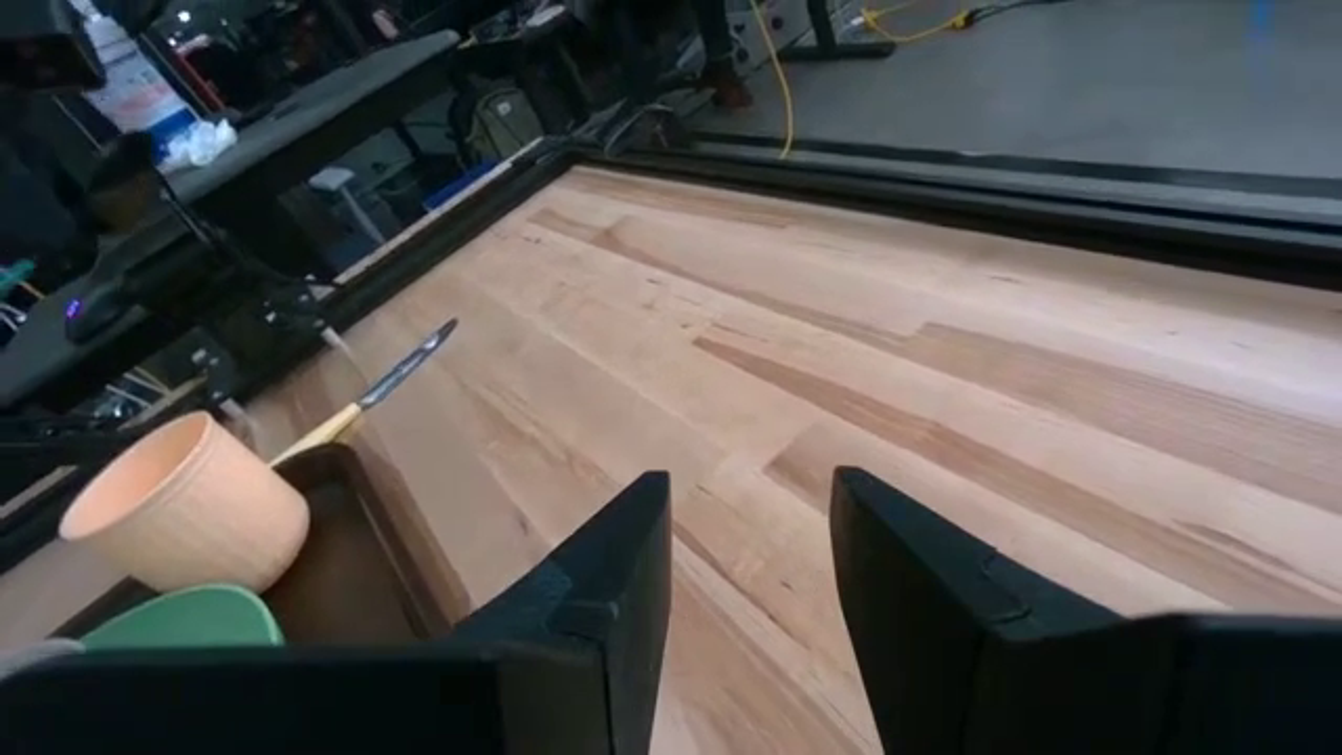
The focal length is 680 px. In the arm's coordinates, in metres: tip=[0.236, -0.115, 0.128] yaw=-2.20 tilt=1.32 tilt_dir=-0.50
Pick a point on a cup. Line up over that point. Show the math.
Cup: at (189, 512)
Going straight down, the gripper lands: below the image
Gap right in the image ≈ -0.319 m
Gap up in the image ≈ 0.159 m
Image right, in the arm's axes = (cos(yaw), sin(yaw)) = (cos(-2.20), sin(-2.20)) = (-0.589, -0.808)
Image up, in the arm's axes = (-sin(yaw), cos(yaw)) = (0.808, -0.589)
Move = gap right * image right + gap up * image up = -0.319 * (-0.589, -0.808) + 0.159 * (0.808, -0.589) = (0.316, 0.164) m
Target = tip + move = (0.236, -0.115) + (0.316, 0.164) = (0.552, 0.049) m
Length of the move = sqrt(0.316^2 + 0.164^2) = 0.356 m
Lined up before the move (within 0.02 m)? 0.356 >= 0.02, so no
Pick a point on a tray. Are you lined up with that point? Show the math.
Tray: at (351, 598)
Going straight down, the gripper lands: below the image
Gap right in the image ≈ -0.267 m
Gap up in the image ≈ 0.139 m
Image right, in the arm's axes = (cos(yaw), sin(yaw)) = (cos(-2.20), sin(-2.20)) = (-0.589, -0.808)
Image up, in the arm's axes = (-sin(yaw), cos(yaw)) = (0.808, -0.589)
Move = gap right * image right + gap up * image up = -0.267 * (-0.589, -0.808) + 0.139 * (0.808, -0.589) = (0.270, 0.134) m
Target = tip + move = (0.236, -0.115) + (0.270, 0.134) = (0.506, 0.019) m
Length of the move = sqrt(0.270^2 + 0.134^2) = 0.301 m
Lined up (within 0.02 m)? 0.301 >= 0.02, so no
